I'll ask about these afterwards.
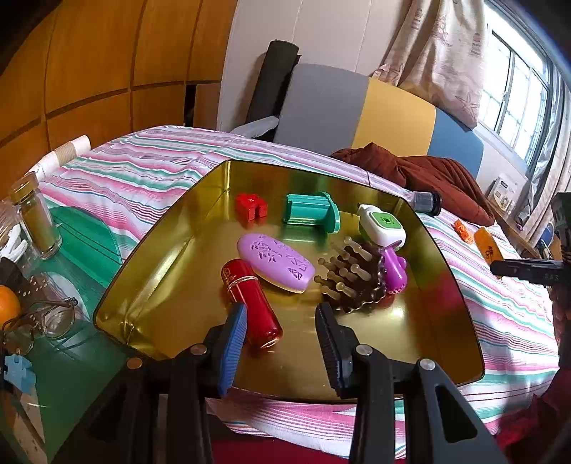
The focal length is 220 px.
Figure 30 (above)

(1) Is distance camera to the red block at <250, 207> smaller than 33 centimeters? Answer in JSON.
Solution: {"answer": true}
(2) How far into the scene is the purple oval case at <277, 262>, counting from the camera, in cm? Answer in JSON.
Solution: {"answer_cm": 17.8}
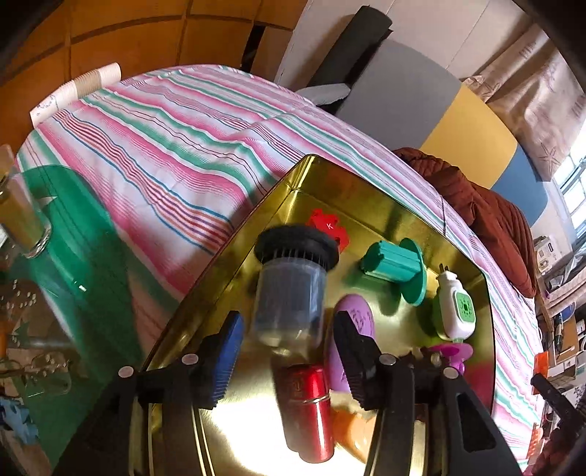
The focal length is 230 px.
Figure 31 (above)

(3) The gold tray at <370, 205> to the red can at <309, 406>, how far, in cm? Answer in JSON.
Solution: {"answer_cm": 19.3}
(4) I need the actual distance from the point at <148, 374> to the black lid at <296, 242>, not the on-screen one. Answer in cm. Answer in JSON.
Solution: {"answer_cm": 10.2}
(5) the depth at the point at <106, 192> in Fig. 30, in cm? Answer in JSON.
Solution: {"answer_cm": 25.7}
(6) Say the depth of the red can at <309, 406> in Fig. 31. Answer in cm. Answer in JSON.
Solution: {"answer_cm": 10.8}
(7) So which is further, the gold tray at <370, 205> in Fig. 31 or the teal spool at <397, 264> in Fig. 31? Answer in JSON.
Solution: {"answer": "gold tray"}
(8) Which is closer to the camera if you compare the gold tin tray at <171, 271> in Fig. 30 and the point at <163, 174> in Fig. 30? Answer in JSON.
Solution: {"answer": "gold tin tray at <171, 271> in Fig. 30"}
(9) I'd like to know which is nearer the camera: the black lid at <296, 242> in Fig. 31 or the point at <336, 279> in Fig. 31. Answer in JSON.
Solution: {"answer": "black lid at <296, 242> in Fig. 31"}
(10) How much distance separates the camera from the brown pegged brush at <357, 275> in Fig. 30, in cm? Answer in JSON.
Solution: {"answer_cm": 15.8}
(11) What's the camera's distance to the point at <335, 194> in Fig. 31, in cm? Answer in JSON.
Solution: {"answer_cm": 22.4}
